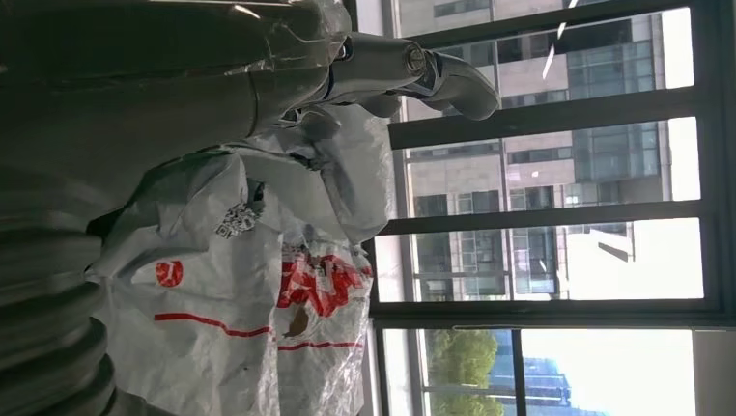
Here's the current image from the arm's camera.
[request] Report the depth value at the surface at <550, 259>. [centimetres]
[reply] approx. 272.9 centimetres
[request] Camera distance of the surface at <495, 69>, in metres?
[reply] approx. 2.800 metres
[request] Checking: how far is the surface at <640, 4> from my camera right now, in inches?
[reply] approx. 96.1 inches
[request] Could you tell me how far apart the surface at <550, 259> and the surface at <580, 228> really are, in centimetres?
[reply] approx. 27.8 centimetres
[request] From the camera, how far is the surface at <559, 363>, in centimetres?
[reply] approx. 275.2 centimetres
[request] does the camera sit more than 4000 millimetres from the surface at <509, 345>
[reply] no
